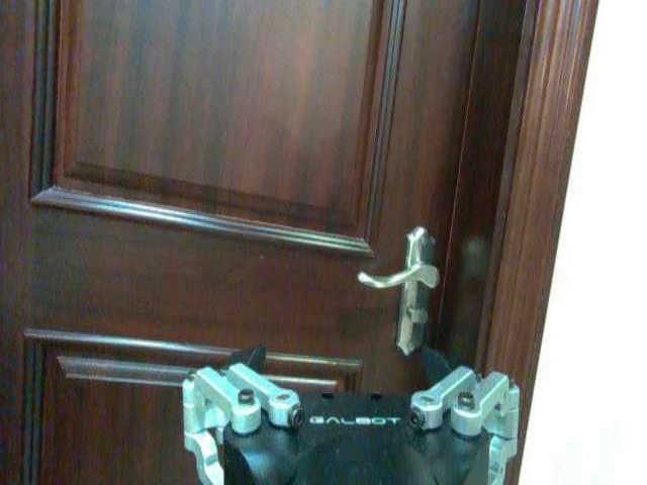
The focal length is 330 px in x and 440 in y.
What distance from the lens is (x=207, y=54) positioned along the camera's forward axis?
1.369 ft

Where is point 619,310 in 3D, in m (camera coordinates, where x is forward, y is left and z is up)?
(0.453, -0.404, -0.067)

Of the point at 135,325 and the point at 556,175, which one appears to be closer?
the point at 556,175

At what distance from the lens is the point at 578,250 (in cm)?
43.2

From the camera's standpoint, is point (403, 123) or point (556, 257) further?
point (403, 123)

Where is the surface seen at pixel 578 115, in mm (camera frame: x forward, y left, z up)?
(380, -291, 115)

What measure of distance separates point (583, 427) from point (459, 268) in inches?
9.68

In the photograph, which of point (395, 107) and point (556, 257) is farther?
point (395, 107)

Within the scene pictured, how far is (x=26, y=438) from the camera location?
0.426 meters

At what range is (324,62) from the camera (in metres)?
0.445

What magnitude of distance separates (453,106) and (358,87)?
0.145m

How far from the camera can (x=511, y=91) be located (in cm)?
40.6

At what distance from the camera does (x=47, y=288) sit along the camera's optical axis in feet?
1.337

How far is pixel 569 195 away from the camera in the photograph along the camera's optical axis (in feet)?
1.386

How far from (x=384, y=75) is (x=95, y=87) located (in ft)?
1.228

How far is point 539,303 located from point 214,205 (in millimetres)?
423

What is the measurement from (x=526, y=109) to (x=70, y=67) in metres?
0.552

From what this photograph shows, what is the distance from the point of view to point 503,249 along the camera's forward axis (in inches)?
15.71

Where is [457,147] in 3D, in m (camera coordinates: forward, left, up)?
(0.485, -0.189, 0.111)

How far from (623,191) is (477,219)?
0.644 feet

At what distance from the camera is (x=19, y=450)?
426mm
